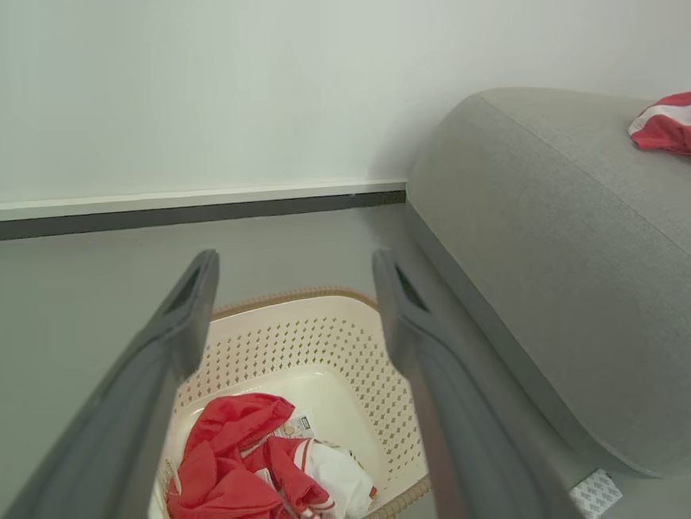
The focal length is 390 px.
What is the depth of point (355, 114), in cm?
67.5
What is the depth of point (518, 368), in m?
0.54
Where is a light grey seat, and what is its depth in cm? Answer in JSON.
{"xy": [613, 256], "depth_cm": 42.2}
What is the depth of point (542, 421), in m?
0.54
